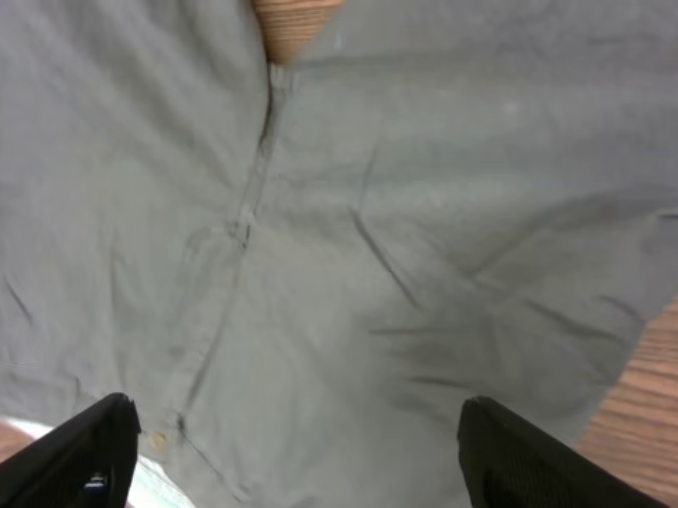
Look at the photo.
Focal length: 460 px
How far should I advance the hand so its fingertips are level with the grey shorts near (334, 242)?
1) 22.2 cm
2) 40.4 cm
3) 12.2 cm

1

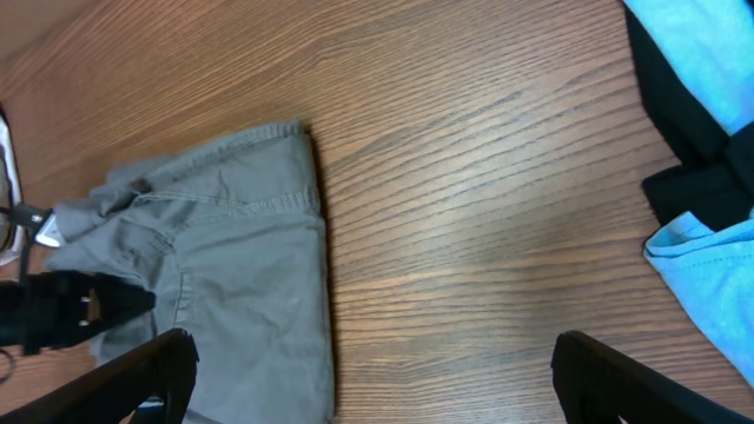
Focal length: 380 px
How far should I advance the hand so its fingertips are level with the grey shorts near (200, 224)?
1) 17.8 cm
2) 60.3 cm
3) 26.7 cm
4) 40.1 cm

3

